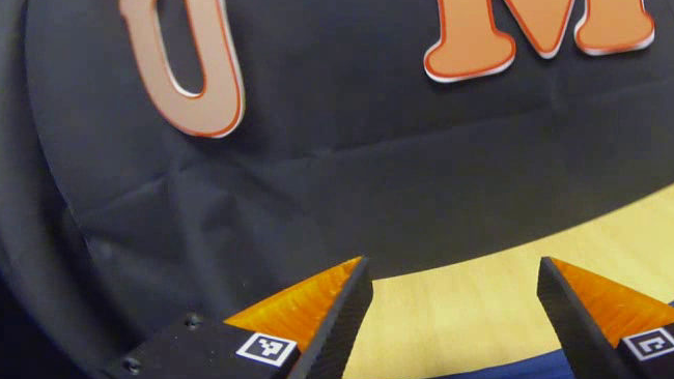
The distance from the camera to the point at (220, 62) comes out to 39.4 cm.
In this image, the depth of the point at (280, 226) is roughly 58.2 cm.
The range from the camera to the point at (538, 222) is 50.7 cm.
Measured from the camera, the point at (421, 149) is 44.3 cm away.
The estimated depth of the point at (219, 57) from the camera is 38.8 cm.
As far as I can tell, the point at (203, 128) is 48.6 cm from the camera.
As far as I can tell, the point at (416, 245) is 56.6 cm from the camera.
